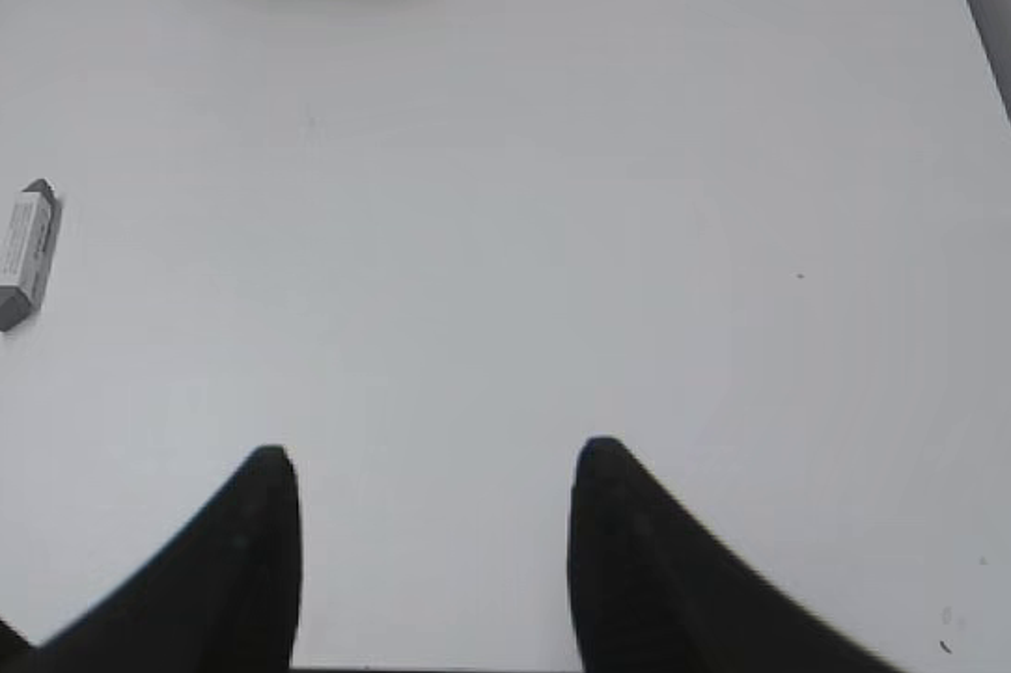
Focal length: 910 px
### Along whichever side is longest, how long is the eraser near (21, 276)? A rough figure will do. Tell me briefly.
0.06m.

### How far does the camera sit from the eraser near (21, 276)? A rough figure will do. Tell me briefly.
That's 0.36m.

